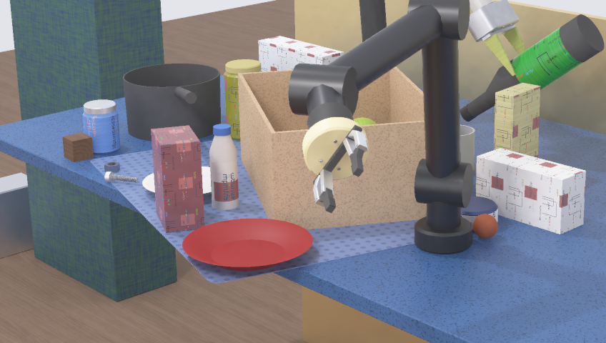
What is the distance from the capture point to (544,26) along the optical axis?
2651 millimetres

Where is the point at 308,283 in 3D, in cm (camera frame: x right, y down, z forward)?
(0.8, 17.1, 197.7)

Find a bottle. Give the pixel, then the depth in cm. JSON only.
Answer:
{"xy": [543, 62], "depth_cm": 232.7}

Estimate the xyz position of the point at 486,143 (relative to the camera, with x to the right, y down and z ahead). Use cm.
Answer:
(36.2, -5.4, 255.8)

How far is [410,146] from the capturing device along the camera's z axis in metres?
2.123

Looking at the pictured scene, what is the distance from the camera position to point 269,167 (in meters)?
2.131

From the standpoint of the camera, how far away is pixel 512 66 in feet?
7.781

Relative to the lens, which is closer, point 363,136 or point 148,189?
point 363,136

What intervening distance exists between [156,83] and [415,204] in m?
0.827

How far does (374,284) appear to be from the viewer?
1.921 metres

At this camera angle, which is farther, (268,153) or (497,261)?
(268,153)

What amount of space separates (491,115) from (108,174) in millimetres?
849

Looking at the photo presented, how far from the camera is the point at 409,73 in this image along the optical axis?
2.986 metres

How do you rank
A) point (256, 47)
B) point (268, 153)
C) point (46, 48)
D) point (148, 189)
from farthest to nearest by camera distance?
1. point (256, 47)
2. point (46, 48)
3. point (148, 189)
4. point (268, 153)

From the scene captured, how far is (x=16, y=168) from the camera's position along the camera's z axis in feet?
16.476

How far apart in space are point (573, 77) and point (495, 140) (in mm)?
413

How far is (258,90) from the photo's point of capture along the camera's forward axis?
2456 mm

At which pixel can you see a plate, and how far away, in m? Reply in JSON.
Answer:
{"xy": [247, 243], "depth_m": 2.073}

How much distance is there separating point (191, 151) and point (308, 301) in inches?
56.79
